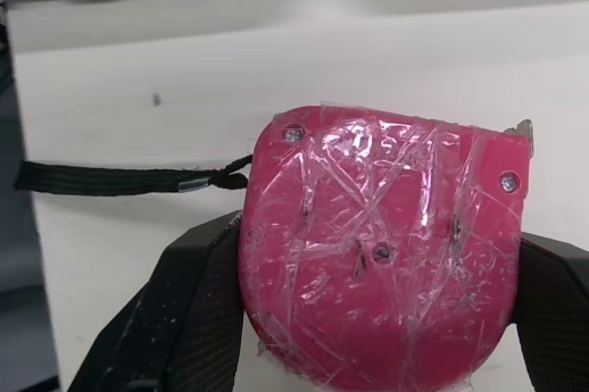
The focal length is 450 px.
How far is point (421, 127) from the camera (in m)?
0.090
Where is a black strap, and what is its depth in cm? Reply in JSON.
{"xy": [117, 177], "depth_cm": 11.3}
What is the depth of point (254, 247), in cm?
8.3
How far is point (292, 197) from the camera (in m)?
0.085
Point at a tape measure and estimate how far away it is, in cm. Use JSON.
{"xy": [378, 258], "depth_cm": 8.3}
